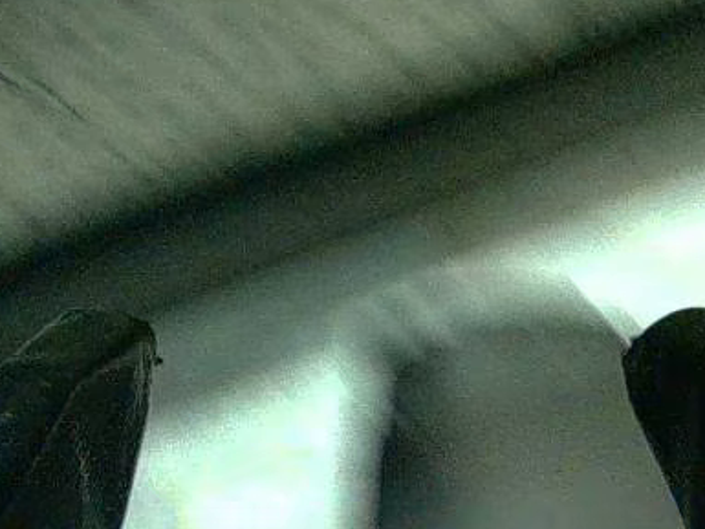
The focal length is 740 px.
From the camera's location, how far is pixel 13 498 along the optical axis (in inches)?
2.27

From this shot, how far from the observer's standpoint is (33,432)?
6.3 centimetres

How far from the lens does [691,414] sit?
88mm

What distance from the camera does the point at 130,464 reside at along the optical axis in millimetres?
93

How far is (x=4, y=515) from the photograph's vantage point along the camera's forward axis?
2.22 inches

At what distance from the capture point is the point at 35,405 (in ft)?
0.217

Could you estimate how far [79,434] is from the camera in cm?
7.1
